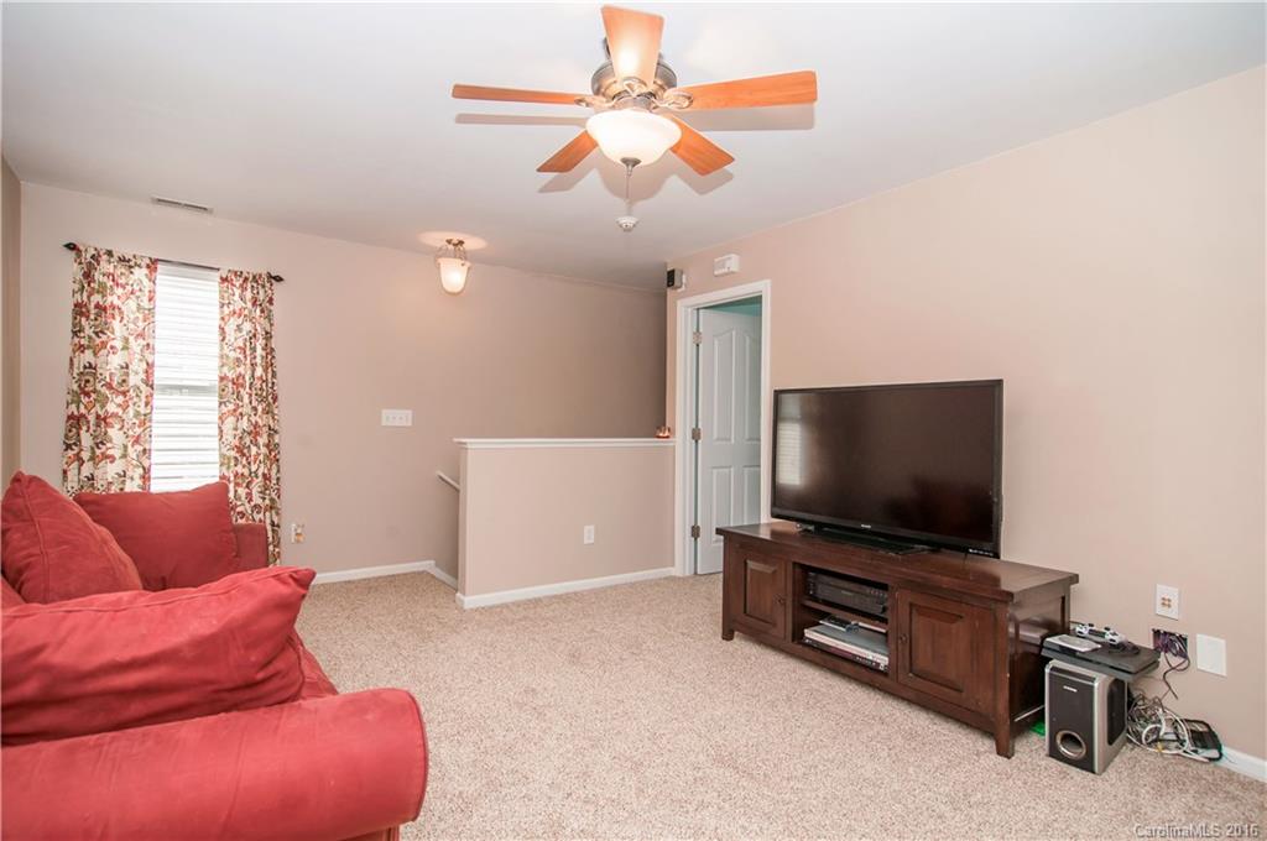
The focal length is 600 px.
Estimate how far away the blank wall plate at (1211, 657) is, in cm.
212.8
